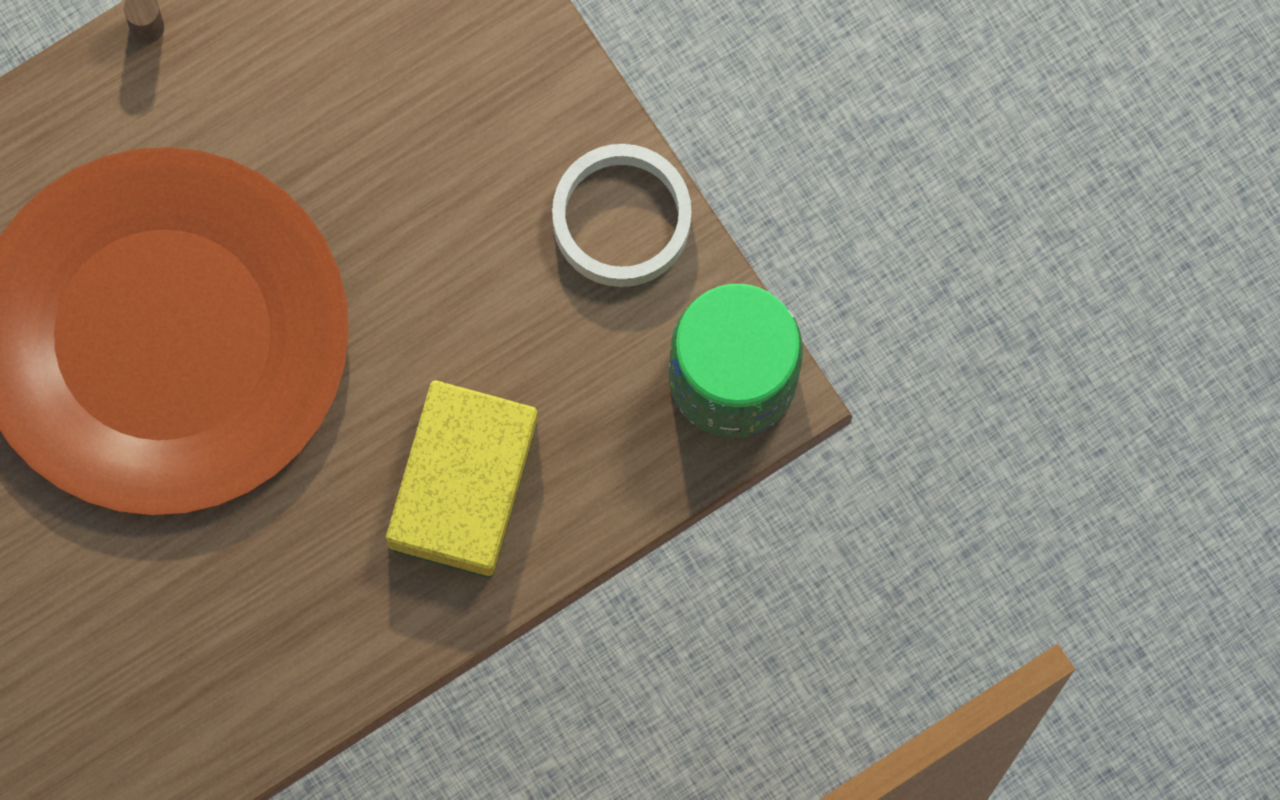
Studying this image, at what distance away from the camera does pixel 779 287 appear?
409.9cm

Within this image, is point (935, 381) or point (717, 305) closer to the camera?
point (717, 305)

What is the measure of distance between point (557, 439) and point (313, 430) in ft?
0.530

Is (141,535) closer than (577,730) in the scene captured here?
Yes

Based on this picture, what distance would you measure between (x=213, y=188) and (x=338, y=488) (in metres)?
0.218

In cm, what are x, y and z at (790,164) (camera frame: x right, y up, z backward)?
(12.8, 20.0, -412.1)

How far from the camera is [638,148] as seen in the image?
3.231 m

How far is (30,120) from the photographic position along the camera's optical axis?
325.5cm

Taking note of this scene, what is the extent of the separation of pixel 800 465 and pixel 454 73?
2.910 feet

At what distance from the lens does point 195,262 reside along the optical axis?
3.232 m

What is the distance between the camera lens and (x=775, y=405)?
3.148 m

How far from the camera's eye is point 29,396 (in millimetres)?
3204

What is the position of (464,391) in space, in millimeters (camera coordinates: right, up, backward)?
(-115, 6, -3182)

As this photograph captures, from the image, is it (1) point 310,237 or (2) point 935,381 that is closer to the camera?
(1) point 310,237

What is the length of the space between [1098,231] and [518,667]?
61.6cm

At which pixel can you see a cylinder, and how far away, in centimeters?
(144,20), 322.4 centimeters

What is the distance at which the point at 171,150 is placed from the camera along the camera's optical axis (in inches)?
127.25

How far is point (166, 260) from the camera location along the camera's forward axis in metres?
3.232
